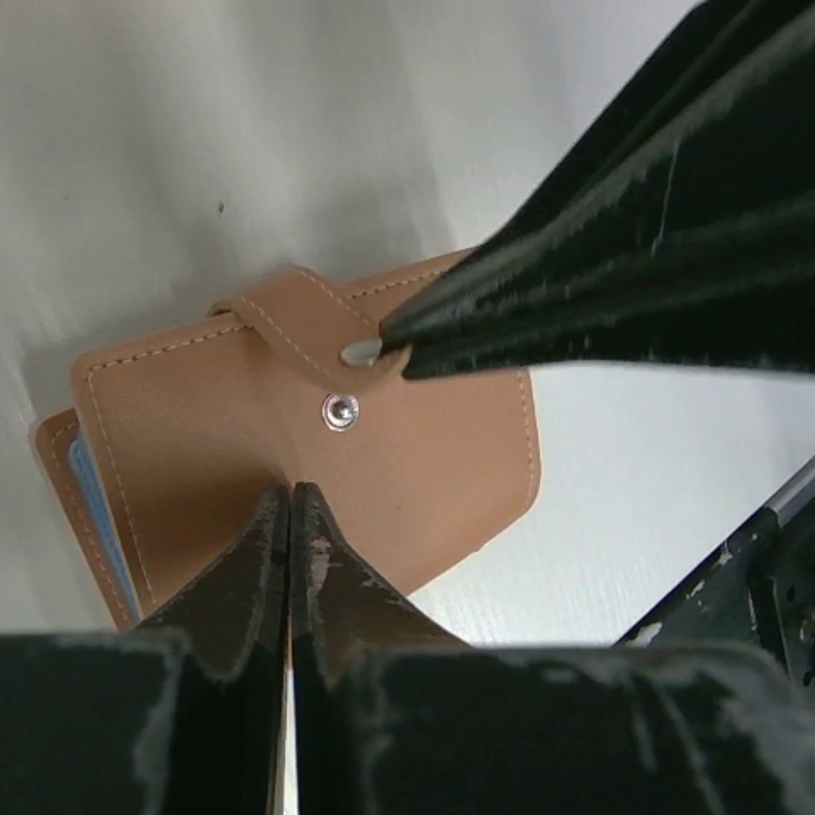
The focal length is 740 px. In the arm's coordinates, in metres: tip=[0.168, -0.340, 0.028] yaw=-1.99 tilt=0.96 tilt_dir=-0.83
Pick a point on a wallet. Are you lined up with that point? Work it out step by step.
Wallet: at (226, 408)
Going straight down, the gripper lands at: (244, 488)
Error right in the image ~ -0.015 m
Error up in the image ~ 0.019 m
Image right, in the arm's axes = (cos(yaw), sin(yaw)) = (cos(-1.99), sin(-1.99)) = (-0.407, -0.913)
Image up, in the arm's axes = (-sin(yaw), cos(yaw)) = (0.913, -0.407)
Move = error right * image right + error up * image up = -0.015 * (-0.407, -0.913) + 0.019 * (0.913, -0.407) = (0.023, 0.006) m
Goal = tip + move = (0.168, -0.340) + (0.023, 0.006) = (0.191, -0.334) m
Length of the move = sqrt(0.023**2 + 0.006**2) = 0.024 m
Lined up (within 0.02 m)? 0.024 >= 0.02, so no
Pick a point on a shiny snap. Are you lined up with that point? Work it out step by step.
Shiny snap: at (335, 423)
Going straight down, the gripper lands at: (244, 488)
Error right in the image ~ 0.009 m
Error up in the image ~ 0.016 m
Image right, in the arm's axes = (cos(yaw), sin(yaw)) = (cos(-1.99), sin(-1.99)) = (-0.407, -0.913)
Image up, in the arm's axes = (-sin(yaw), cos(yaw)) = (0.913, -0.407)
Move = error right * image right + error up * image up = 0.009 * (-0.407, -0.913) + 0.016 * (0.913, -0.407) = (0.011, -0.015) m
Goal = tip + move = (0.168, -0.340) + (0.011, -0.015) = (0.179, -0.355) m
Length of the move = sqrt(0.011**2 + (-0.015)**2) = 0.019 m
Lined up (within 0.02 m)? 0.019 < 0.02, so yes
